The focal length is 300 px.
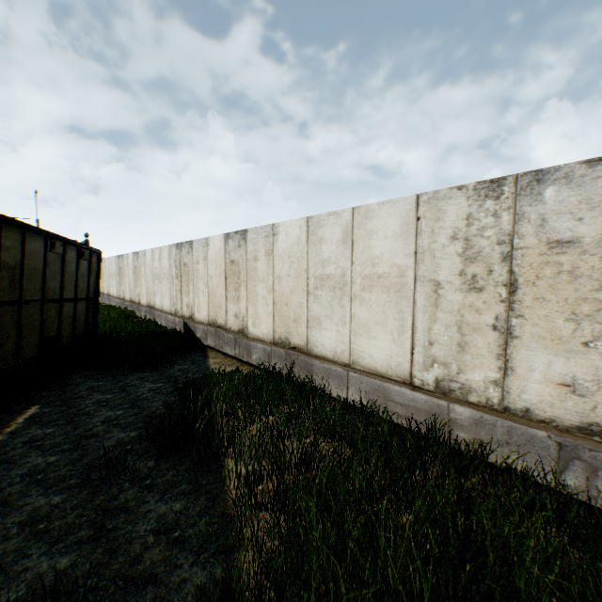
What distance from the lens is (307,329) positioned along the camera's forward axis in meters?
6.50

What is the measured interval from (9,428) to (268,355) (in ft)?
15.9

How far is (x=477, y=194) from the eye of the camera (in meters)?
3.91

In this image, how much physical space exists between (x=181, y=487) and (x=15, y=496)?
6.14 feet

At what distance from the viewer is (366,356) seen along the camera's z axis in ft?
17.6

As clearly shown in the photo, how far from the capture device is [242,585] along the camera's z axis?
8.25ft

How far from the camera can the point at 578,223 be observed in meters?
3.21

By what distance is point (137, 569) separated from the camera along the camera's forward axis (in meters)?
2.64

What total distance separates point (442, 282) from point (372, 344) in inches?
63.3

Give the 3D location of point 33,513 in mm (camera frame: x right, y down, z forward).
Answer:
(-2896, 2296, 3258)

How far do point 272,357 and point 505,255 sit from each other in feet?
17.5

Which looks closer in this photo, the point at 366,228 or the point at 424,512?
the point at 424,512

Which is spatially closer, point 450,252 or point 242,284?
point 450,252

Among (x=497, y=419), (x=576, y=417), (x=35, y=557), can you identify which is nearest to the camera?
(x=35, y=557)

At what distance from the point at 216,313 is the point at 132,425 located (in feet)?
16.0

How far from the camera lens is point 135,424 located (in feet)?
17.0

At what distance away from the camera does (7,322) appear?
19.6 ft

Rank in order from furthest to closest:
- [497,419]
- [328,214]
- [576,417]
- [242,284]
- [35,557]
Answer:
[242,284]
[328,214]
[497,419]
[576,417]
[35,557]

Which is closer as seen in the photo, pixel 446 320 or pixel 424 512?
pixel 424 512

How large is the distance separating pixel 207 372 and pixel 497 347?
19.8ft

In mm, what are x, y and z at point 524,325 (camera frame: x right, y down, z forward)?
(2677, 299, 3607)

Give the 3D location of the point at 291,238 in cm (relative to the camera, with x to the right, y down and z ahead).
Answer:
(-22, -140, 674)

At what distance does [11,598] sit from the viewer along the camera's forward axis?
2402mm
